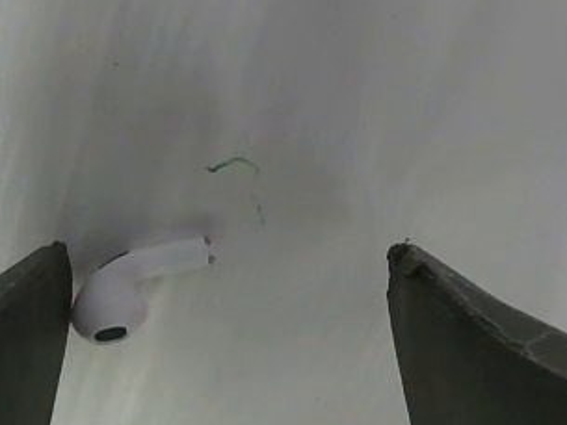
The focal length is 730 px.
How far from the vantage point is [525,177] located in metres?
0.171

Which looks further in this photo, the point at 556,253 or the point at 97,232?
the point at 556,253

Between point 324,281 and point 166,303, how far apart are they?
3.6 cm

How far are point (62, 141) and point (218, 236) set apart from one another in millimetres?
39

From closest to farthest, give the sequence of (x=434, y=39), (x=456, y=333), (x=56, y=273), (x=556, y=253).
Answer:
(x=456, y=333)
(x=56, y=273)
(x=434, y=39)
(x=556, y=253)

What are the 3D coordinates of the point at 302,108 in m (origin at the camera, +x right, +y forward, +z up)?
(0.004, 0.152, 0.022)

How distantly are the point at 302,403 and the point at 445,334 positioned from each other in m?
0.072

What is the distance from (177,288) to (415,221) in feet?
0.183

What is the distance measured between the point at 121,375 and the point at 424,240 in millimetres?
75

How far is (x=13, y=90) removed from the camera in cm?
13.7

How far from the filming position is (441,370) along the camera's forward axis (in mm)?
115

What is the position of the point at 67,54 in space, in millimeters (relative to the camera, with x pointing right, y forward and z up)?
(-42, 137, 31)

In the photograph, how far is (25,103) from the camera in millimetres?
138

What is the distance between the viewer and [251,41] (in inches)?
5.71

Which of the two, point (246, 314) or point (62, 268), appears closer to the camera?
point (62, 268)

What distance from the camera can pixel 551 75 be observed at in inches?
6.45

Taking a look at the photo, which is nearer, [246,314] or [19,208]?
[19,208]

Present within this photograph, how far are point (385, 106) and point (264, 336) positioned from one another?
0.192 feet

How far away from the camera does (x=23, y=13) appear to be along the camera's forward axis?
13.3cm

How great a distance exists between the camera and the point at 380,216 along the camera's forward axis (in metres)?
0.165

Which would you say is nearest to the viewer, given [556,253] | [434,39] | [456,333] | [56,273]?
[456,333]

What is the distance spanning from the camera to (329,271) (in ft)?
0.546

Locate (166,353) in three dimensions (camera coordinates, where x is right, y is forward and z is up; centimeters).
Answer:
(-2.6, 16.3, -3.2)
